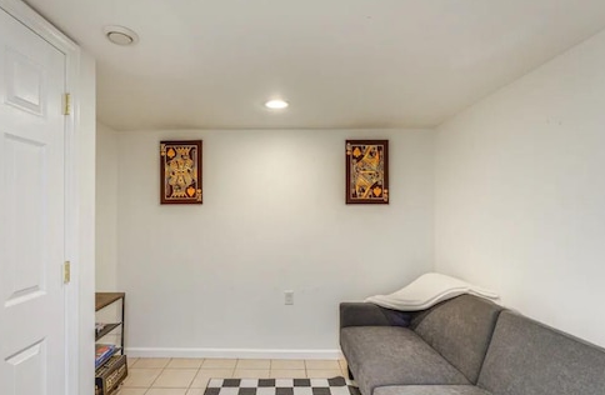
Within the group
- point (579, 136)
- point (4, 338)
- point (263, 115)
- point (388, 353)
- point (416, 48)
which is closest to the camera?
point (4, 338)

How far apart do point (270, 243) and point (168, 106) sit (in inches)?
58.2

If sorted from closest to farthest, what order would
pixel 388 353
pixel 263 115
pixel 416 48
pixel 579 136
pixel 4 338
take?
pixel 4 338 < pixel 579 136 < pixel 416 48 < pixel 388 353 < pixel 263 115

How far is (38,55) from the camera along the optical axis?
134cm

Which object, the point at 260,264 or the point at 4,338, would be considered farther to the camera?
the point at 260,264

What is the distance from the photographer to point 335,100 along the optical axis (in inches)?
94.7

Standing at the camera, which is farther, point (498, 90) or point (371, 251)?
point (371, 251)

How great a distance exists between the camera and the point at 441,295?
2443 mm

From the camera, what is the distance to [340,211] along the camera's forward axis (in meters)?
3.18

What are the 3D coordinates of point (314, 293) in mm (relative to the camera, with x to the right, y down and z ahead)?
(104, 920, 3122)

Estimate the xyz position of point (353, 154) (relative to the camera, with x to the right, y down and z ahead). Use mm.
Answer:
(462, -393, 3163)

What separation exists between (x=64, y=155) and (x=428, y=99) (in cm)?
226

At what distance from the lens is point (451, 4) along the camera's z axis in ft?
4.43

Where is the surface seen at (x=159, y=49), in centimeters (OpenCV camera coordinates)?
(-70, -72, 162)

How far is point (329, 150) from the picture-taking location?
10.5 feet

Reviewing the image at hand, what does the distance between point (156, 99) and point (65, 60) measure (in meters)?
0.81

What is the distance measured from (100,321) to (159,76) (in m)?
2.00

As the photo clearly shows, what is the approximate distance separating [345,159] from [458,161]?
0.95 meters

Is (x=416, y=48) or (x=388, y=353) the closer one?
(x=416, y=48)

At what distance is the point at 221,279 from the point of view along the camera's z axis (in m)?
3.10

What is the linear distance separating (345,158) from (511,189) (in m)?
1.43

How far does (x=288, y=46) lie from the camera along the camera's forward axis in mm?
1634

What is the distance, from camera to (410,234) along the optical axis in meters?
3.19
